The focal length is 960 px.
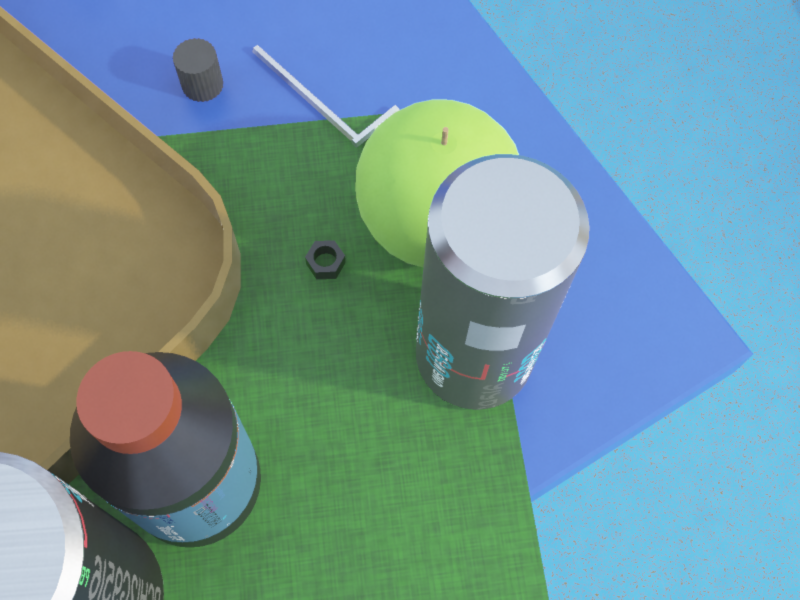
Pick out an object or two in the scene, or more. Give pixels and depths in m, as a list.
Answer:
- can (495, 276): 0.302 m
- bottle (165, 447): 0.309 m

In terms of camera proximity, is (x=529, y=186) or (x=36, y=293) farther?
(x=36, y=293)

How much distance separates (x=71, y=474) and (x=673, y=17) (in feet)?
4.78

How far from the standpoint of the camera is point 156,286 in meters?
0.44

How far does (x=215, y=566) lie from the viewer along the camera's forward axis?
39.6 centimetres

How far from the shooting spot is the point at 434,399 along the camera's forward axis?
0.43 m

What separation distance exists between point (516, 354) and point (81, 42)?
0.30 meters

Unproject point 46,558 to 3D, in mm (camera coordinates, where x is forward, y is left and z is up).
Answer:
(278, 103, -75)

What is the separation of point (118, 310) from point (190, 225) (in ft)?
0.17

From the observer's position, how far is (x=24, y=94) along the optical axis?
48.1 centimetres

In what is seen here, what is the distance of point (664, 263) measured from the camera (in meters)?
0.45

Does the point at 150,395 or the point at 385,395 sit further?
the point at 385,395

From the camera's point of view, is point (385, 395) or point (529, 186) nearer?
point (529, 186)

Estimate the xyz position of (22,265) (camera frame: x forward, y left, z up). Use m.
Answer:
(0.444, 0.175, 0.016)

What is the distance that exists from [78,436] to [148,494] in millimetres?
31

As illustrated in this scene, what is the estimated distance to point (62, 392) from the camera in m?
0.42

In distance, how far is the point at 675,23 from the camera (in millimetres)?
1607

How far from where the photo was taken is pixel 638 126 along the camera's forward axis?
1526 mm
